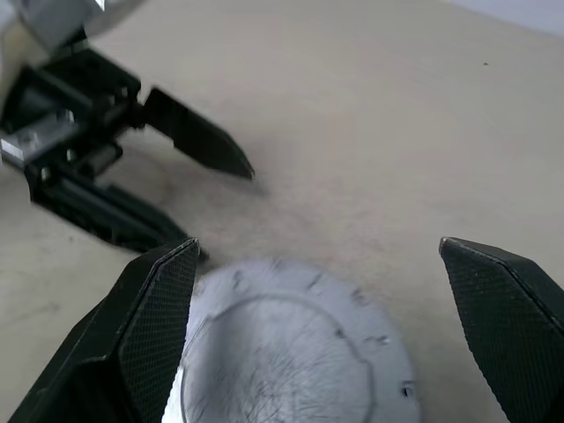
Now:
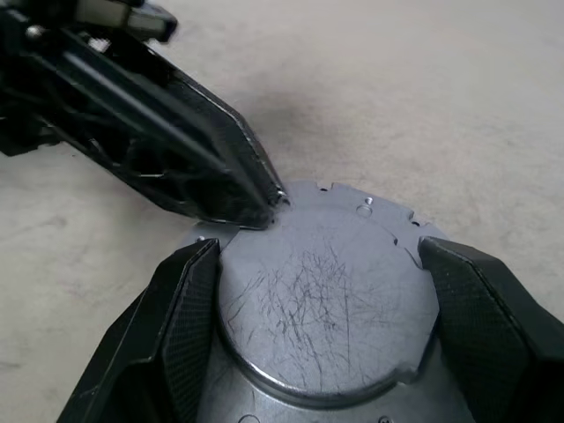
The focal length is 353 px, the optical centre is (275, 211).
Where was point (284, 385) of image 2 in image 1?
out of view
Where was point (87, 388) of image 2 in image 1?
on the gripper
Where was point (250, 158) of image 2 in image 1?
moved
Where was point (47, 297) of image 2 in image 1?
hidden
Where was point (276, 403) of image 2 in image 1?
out of view
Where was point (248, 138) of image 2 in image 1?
moved
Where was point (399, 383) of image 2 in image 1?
out of view
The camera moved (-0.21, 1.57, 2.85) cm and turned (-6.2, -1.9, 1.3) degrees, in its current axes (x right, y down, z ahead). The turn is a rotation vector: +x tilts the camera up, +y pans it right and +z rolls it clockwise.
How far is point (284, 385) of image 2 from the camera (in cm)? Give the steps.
Same point in image 1: out of view, so can't triangulate
Depth by eye: about 7.6 cm
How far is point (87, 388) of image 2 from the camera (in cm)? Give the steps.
Same point in image 1: it moves with the camera, so can't triangulate
Depth by eye: about 5.6 cm
